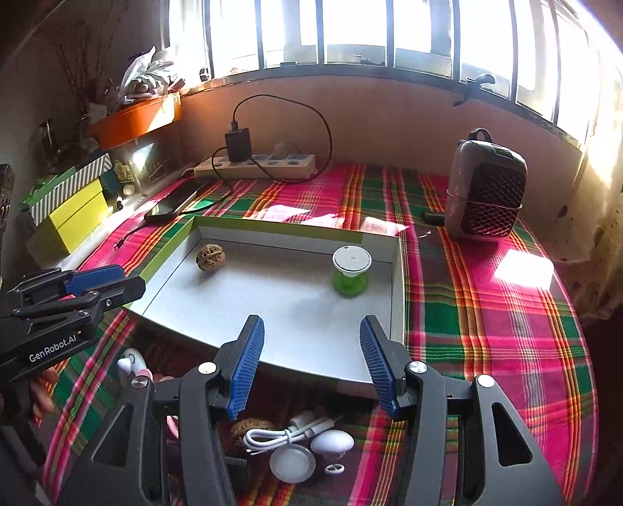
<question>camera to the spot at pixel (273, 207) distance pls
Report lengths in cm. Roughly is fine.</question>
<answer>34</answer>
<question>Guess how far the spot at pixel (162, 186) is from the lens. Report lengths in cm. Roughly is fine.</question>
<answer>48</answer>
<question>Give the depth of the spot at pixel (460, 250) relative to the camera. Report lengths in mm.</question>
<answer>263</answer>
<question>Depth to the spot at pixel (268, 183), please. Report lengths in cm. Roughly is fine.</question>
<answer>41</answer>
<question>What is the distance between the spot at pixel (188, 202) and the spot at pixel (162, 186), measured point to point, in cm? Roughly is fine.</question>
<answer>20</answer>
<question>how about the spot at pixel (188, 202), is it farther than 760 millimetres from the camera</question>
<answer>no</answer>
